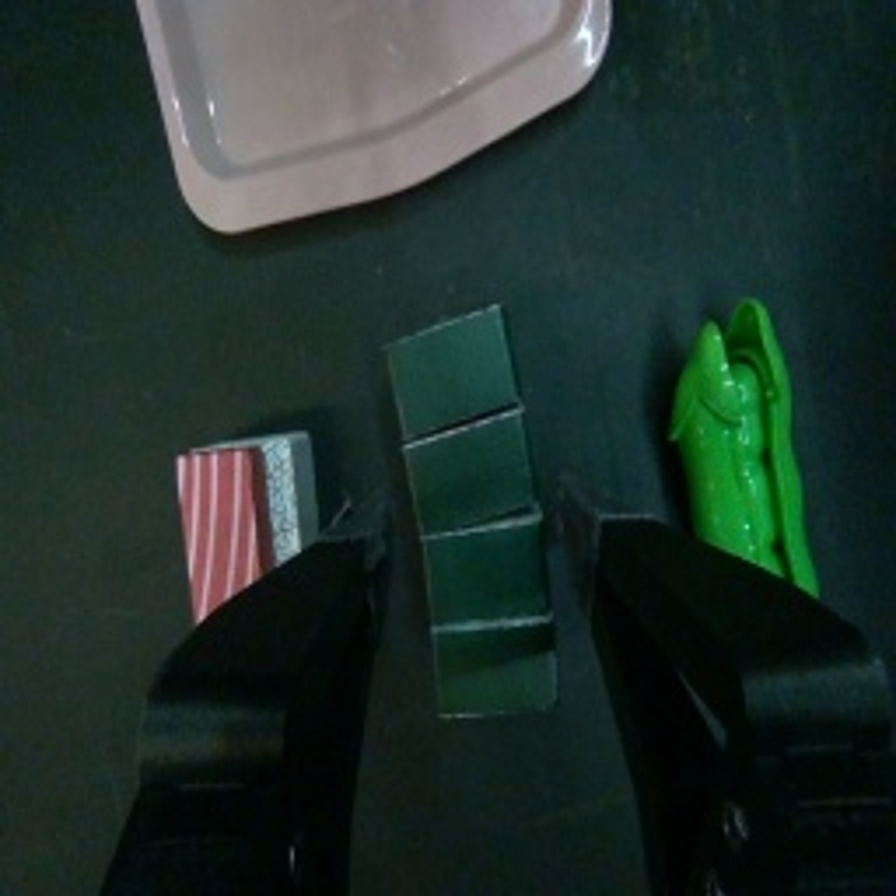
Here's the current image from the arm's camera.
Input: Next: overall length of the green roll. (Unit: millimetres) Digits only.
Output: 34
Input: How far does the green roll located at (467, 509) sit from the tabletop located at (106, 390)? (Unit: millimetres) Digits only.
Output: 139
Input: the tabletop vs the green roll, which is further away
Output: tabletop
Input: Could you tell me how far apart the bright green pod located at (740, 439) and the pink tray located at (355, 110) really are? (Unit: millimetres) Digits only.
Output: 145
Input: What's the camera depth reading for the bright green pod? (Unit: millimetres) Digits only.
Output: 161
Input: Can you tell how far the pink tray is from the camera? (Unit: millimetres) Digits only.
Output: 183
